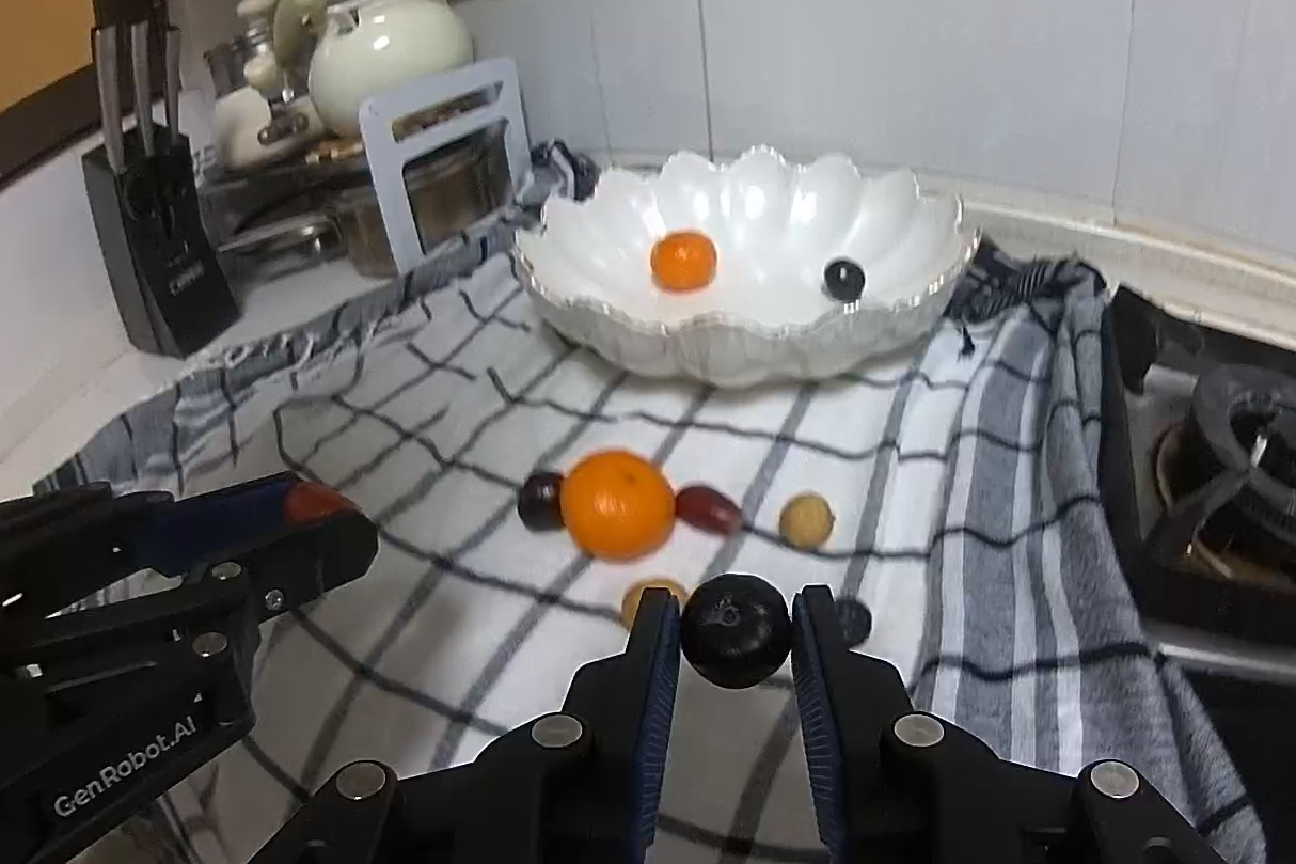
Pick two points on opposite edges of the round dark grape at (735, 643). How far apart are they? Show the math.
Physical size ≈ 2.3 cm
Edges: (732, 689), (741, 573)
Apparent size = √((741 - 732)² + (689 - 573)²) = 116 px
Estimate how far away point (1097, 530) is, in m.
0.207
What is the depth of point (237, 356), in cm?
43.5
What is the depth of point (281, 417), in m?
0.336
